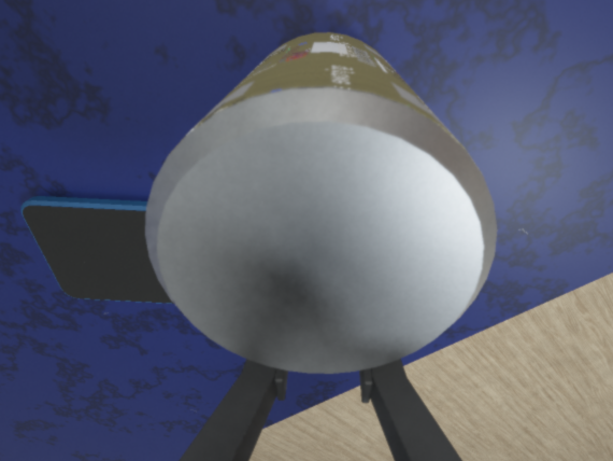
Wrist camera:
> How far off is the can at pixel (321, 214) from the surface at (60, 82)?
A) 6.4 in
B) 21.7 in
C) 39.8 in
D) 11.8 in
A) 6.4 in
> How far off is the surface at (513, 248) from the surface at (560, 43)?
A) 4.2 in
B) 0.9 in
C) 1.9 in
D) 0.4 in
A) 4.2 in
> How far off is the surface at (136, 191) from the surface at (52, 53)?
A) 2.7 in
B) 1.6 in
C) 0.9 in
A) 2.7 in
